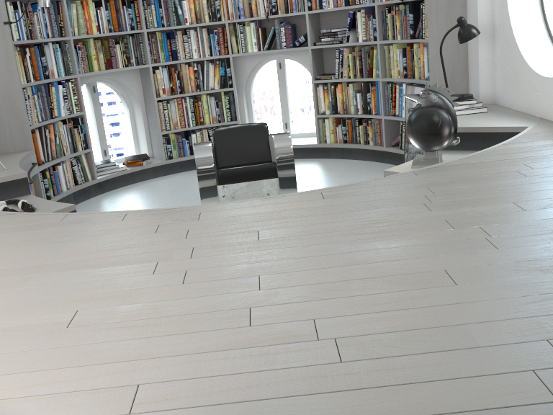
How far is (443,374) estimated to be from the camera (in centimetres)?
155

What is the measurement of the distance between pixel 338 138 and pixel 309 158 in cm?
43

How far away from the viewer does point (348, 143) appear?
7250mm

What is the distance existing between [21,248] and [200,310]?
1242mm

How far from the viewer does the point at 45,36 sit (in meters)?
6.08

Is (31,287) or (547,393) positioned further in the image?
(31,287)

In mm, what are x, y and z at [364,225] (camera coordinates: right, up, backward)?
(371, -77, -2695)

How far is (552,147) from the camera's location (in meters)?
3.72

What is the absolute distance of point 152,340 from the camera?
73.8 inches

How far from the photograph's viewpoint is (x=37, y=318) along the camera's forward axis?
2.12m

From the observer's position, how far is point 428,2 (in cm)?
555

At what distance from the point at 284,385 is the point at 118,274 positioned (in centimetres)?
108

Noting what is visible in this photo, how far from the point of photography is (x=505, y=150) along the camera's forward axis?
12.4 feet

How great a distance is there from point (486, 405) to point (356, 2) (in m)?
5.82

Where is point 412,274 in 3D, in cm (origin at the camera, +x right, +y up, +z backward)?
(46, -22, -214)

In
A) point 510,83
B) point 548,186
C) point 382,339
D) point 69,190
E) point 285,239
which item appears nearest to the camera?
point 382,339

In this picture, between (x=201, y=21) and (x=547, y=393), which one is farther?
(x=201, y=21)

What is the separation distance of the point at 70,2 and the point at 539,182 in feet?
17.2

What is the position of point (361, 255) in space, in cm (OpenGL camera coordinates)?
(31, -18, -237)

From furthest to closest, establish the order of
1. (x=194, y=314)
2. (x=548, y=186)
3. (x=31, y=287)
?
(x=548, y=186)
(x=31, y=287)
(x=194, y=314)

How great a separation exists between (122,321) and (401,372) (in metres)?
0.91

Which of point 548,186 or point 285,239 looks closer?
point 285,239

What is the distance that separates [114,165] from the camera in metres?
7.07
